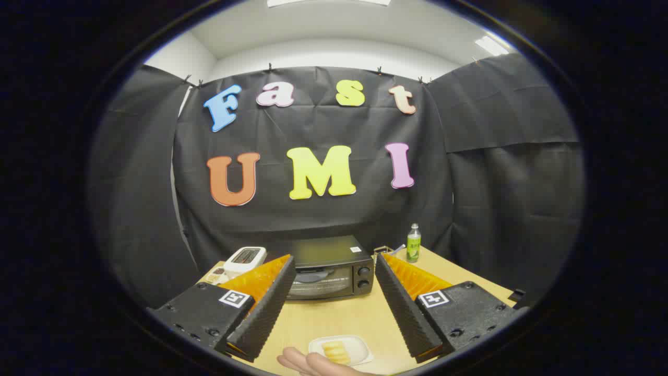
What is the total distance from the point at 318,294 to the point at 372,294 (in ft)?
0.610

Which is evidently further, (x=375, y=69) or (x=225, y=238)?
(x=375, y=69)

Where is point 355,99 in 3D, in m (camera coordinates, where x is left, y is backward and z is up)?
(-0.118, -0.976, 0.732)

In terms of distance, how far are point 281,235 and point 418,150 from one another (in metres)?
1.006

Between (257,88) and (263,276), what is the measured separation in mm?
1292

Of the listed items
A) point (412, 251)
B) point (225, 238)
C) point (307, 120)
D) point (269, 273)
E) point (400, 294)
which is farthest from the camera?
point (307, 120)

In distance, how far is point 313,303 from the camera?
459mm

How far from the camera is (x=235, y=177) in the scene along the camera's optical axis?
0.807 meters

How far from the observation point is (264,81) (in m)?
0.873

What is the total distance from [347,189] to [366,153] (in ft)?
0.911

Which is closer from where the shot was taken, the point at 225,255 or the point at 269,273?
the point at 269,273

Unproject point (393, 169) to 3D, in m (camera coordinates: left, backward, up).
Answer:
(-0.320, -0.939, 0.164)

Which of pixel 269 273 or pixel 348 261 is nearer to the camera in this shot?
pixel 269 273

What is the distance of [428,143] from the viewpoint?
0.994m

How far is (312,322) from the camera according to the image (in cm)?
35.7

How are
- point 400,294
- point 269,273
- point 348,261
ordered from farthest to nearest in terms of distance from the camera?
1. point 348,261
2. point 269,273
3. point 400,294

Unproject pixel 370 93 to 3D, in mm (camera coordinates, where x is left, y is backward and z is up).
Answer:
(-233, -1000, 830)

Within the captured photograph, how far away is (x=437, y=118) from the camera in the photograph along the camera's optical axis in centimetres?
101.3

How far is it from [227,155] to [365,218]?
0.883 m

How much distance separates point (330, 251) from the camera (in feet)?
1.754

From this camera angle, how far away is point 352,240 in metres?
0.630

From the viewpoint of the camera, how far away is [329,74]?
952 mm

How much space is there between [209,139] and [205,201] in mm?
442
